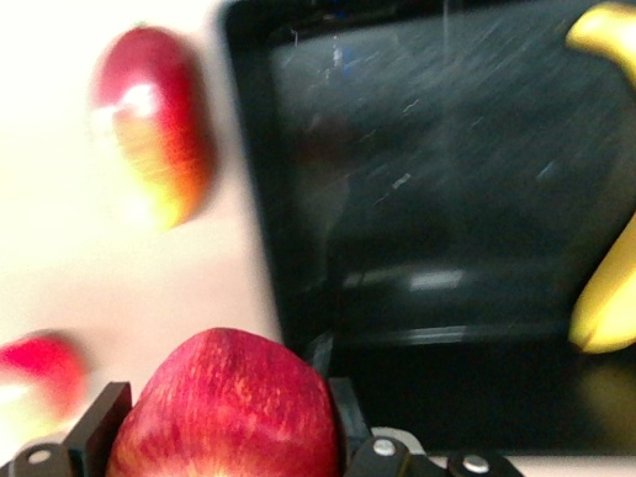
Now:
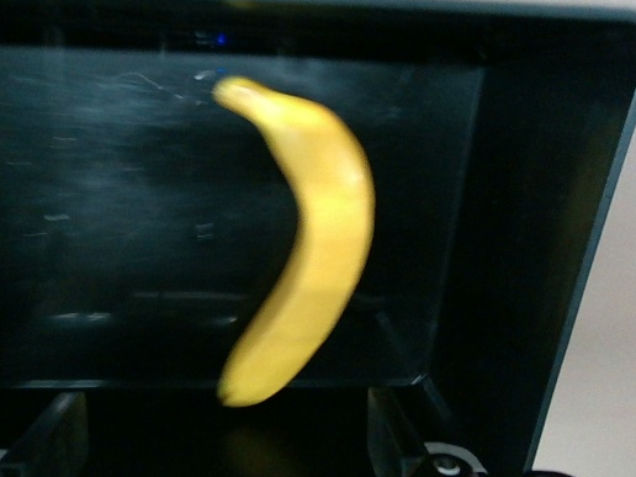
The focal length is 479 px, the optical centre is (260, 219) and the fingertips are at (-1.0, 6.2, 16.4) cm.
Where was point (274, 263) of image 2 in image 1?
[622, 200]
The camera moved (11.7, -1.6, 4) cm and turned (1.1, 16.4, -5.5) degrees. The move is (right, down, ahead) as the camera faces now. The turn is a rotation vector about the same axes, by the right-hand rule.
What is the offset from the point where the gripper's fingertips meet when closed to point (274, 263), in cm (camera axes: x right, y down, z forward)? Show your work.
Match in image 1: (622, 200)
Lens distortion: small
Without the rotation = (622, 200) rotated by (-1.1, -16.4, 5.5) degrees = (441, 235)
Shift in x = 441 - 274 = 167 px
Pixels from centre = 441 - 260 = 181 px
Depth = (focal length * move right - pixels from centre * move ahead) / shift = (479 * 11.7 - 181 * 4) / 167 = (5604.3 - 724) / 167 = 4880.3 / 167 = 29.2 cm
Right of the camera = (x - centre x) * depth / focal length = (274 - 260) * 29.2 / 479 = 0.9 cm
Down from the camera = (y - centre y) * depth / focal length = (263 - 219) * 29.2 / 479 = 2.7 cm
Offset = (right, down, depth) - fingertips = (0.9, 2.7, 29.2) - (-1.0, 6.2, 16.4) = (1.9, -3.5, 12.8) cm
If I closed now, would that point be between the fingertips? no
